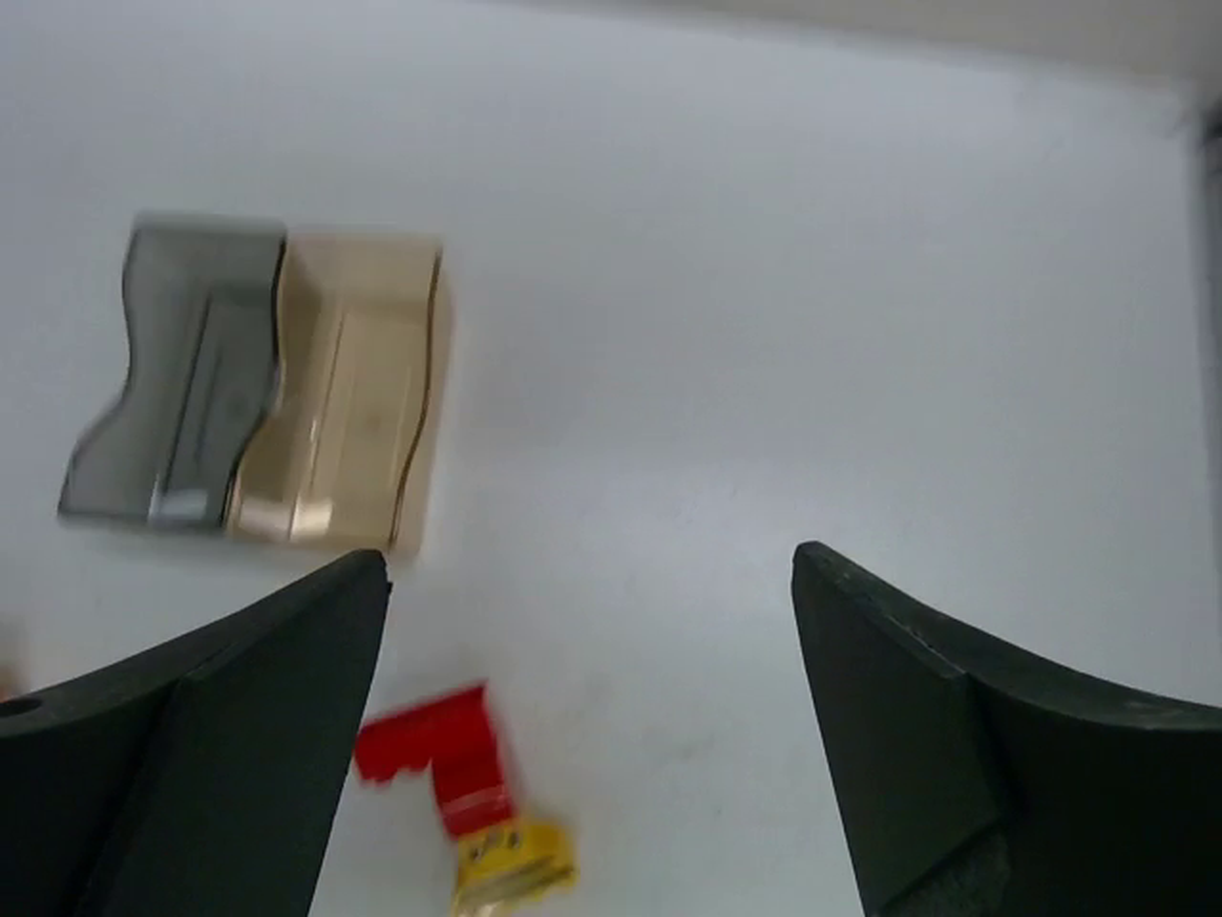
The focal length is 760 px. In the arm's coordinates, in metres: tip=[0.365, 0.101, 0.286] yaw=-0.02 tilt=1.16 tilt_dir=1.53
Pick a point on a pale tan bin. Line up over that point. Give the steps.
Pale tan bin: at (337, 463)
Where the gripper would land: (594, 640)
Error right in the image ≈ -0.144 m
Error up in the image ≈ 0.098 m
Image right, in the arm's axes = (cos(yaw), sin(yaw)) = (cos(-0.02), sin(-0.02)) = (1.000, -0.020)
Image up, in the arm's axes = (-sin(yaw), cos(yaw)) = (0.020, 1.000)
Move = error right · image right + error up · image up = -0.144 · (1.000, -0.020) + 0.098 · (0.020, 1.000) = (-0.142, 0.101) m
Target = tip + move = (0.365, 0.101) + (-0.142, 0.101) = (0.223, 0.202) m
Length of the move = √((-0.142)² + 0.101²) = 0.174 m
Lined up before the move (within 0.02 m)? 0.174 ≥ 0.02, so no
